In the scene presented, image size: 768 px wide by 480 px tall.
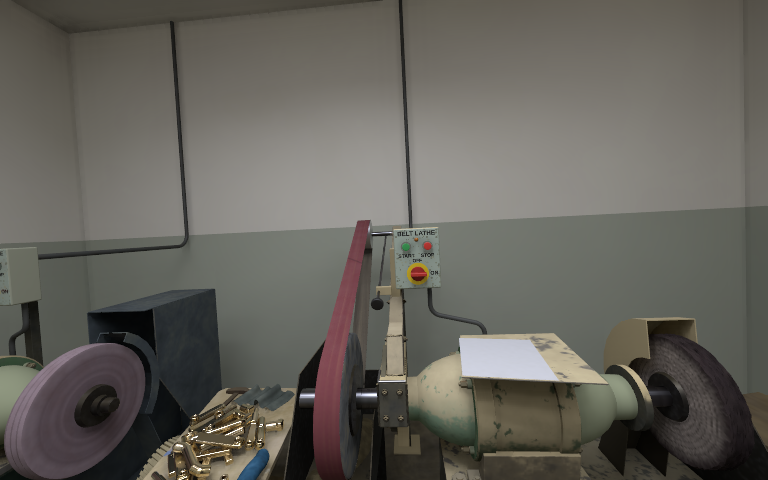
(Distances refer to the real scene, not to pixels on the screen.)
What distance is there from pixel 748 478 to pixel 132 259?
305.1 centimetres

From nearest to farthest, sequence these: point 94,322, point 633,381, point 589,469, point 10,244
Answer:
1. point 633,381
2. point 589,469
3. point 94,322
4. point 10,244

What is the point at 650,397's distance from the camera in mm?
800

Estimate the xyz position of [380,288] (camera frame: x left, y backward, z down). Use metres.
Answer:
(0.013, -1.080, 0.174)

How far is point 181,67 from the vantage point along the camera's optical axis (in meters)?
1.982

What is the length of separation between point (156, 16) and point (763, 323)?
4.073 meters

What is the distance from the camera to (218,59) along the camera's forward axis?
1.963 meters

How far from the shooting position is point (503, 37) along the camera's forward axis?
1.830 metres

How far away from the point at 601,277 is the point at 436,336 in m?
1.070

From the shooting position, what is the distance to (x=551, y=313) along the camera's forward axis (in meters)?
1.867

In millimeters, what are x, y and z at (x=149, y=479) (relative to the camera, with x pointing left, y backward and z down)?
(660, -847, 675)

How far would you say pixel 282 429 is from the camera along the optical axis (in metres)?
1.028

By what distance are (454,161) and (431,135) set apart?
0.218m

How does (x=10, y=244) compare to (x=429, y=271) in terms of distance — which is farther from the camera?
(x=10, y=244)

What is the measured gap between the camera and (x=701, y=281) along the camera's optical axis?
179.8cm

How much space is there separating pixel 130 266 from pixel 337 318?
6.325 feet

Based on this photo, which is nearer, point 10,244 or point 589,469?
point 589,469

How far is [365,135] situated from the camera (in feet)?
6.270

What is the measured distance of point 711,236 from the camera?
1.785m

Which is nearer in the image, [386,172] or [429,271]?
[429,271]

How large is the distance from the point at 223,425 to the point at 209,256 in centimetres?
130.4

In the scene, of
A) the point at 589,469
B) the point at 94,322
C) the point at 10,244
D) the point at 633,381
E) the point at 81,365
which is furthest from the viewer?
the point at 10,244

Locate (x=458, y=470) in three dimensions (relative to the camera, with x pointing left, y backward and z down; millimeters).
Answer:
(-214, -862, 661)
